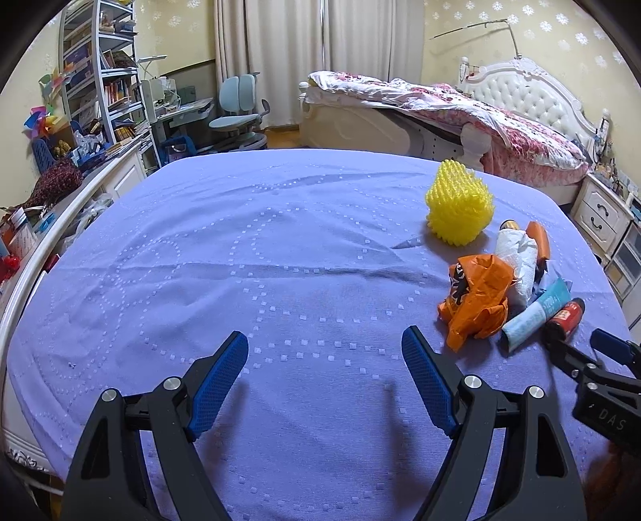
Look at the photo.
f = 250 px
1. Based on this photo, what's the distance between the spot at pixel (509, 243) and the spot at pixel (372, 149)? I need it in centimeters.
106.2 cm
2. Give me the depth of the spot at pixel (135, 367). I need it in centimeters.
12.0 cm
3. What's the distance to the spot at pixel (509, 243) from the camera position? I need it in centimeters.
14.4 cm
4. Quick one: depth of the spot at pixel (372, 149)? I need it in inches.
41.3 in
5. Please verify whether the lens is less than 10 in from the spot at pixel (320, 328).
Yep
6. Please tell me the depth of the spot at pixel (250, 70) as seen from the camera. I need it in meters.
1.830 m
